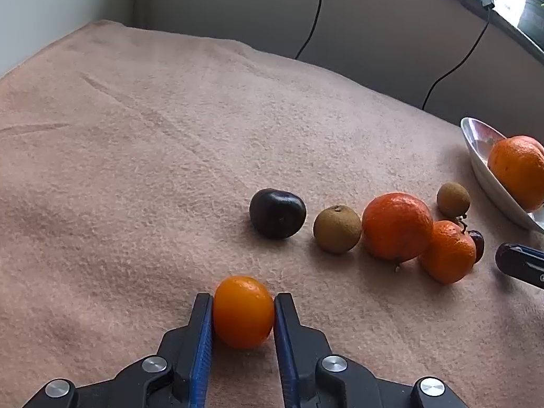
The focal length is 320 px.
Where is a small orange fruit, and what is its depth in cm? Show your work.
Location: (243, 303)
Opposite edges: (212, 312), (274, 312)
Size in the image = 274 − 212 = 62 px
Actual size ≈ 2.2 cm
Distance = focal length × actual size ÷ size in the image = 320 × 2.2 ÷ 62 = 11.4 cm
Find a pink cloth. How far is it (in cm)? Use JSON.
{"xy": [59, 229], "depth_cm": 13.2}
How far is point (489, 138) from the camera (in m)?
0.305
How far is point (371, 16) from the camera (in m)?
0.381
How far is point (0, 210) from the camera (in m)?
0.128
